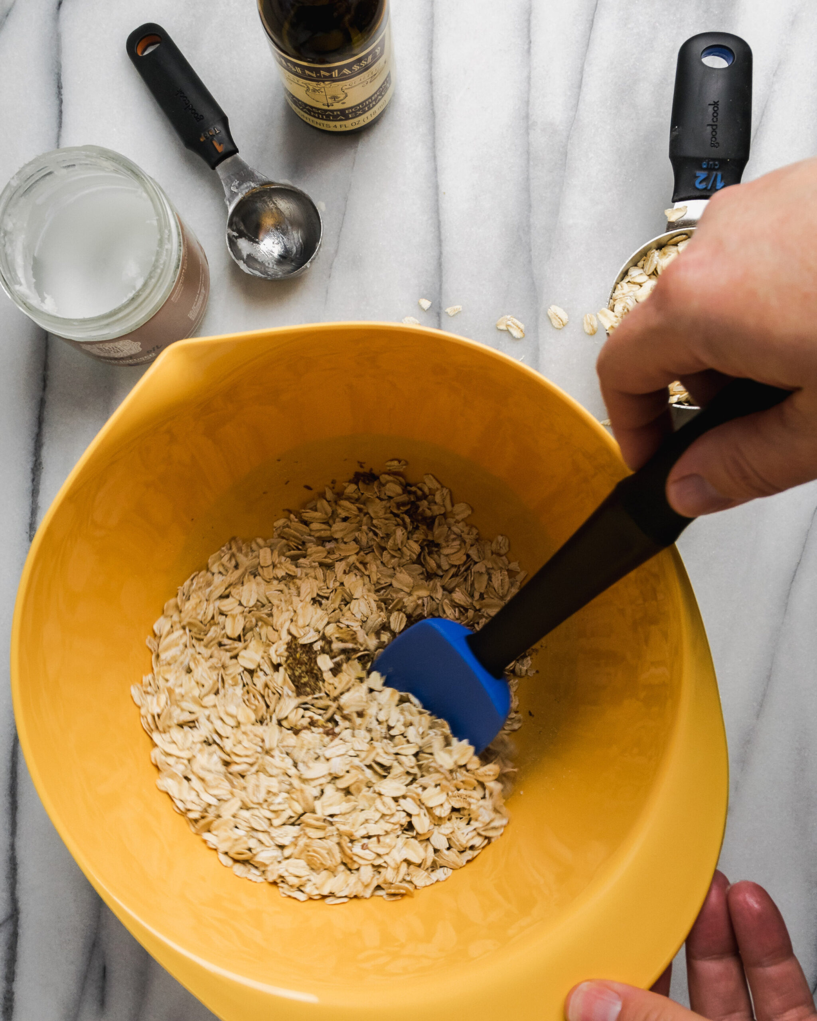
Q: what depth is the measuring tablespoon at pixel (248, 193) at
I need it in centimeters.
A: 46.4 cm.
Q: Compute the real length of the stainless steel measuring cup at pixel (705, 139). I need it in centimeters.
A: 18.1 cm.
Q: How long would the measuring tablespoon at pixel (248, 193) be if I held it up to a ruler (centimeters)?
A: 14.3 cm.
Q: Can you tell how far the stainless steel measuring cup at pixel (705, 139) is from the camera (centimeters)?
A: 44.0 cm.
Q: How far is the bottle label at pixel (340, 86) from me, looking through this camera (centimeters)?
A: 42.8 cm.
